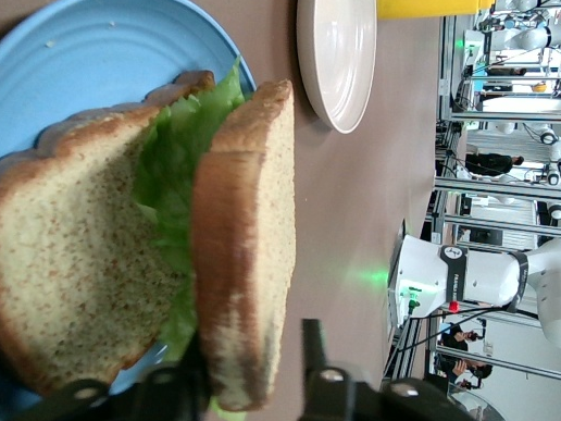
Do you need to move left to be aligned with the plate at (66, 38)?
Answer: yes
